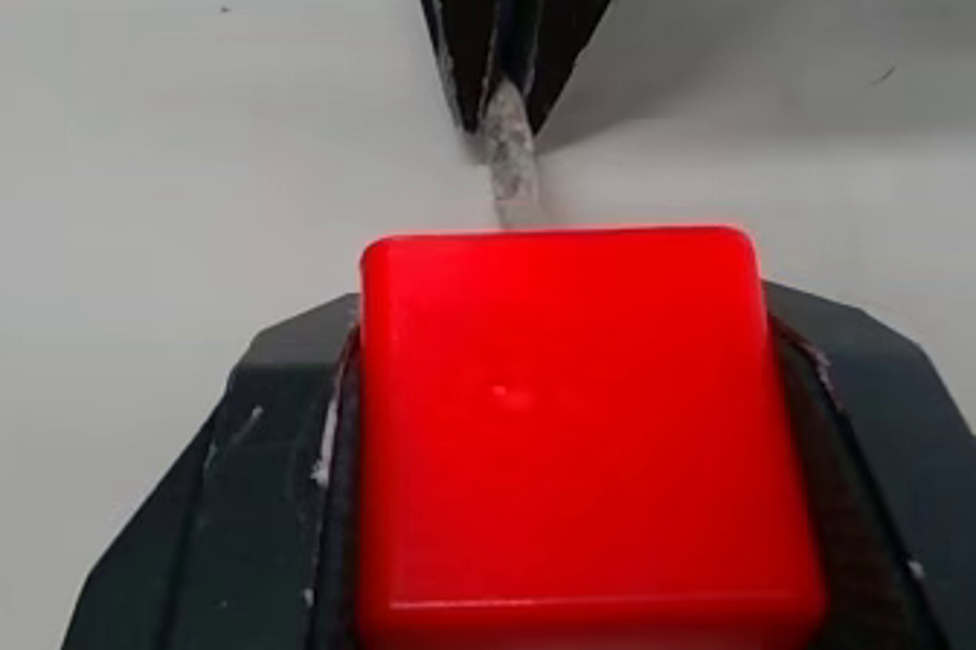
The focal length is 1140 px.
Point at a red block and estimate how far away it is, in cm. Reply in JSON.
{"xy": [588, 558], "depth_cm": 7.0}
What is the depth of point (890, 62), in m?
0.123
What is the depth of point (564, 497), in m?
0.072
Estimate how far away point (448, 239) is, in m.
0.087
